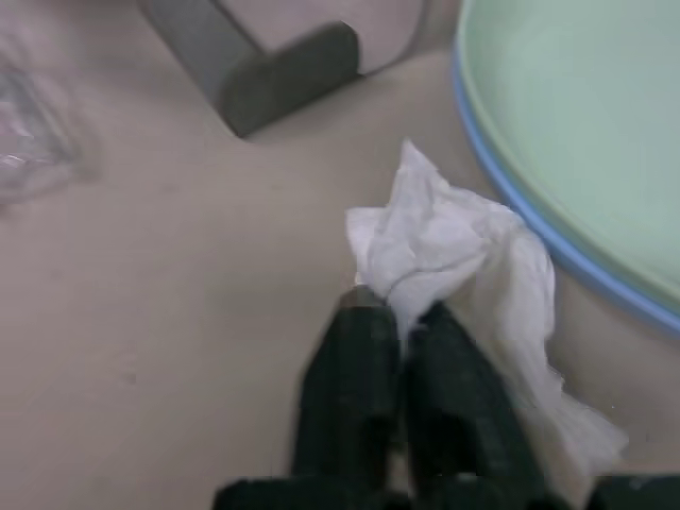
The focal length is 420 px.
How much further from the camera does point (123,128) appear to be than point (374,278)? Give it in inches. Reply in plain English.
From the viewpoint, point (123,128) is farther than point (374,278) by approximately 2.9 inches.

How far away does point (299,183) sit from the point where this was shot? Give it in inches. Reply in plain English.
Point (299,183) lies at roughly 5.6 inches from the camera.

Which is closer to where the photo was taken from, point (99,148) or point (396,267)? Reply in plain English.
Between point (99,148) and point (396,267), the lens is nearest to point (396,267).

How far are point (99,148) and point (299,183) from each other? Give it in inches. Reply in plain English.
The 3D distance between point (99,148) and point (299,183) comes to 3.1 inches.

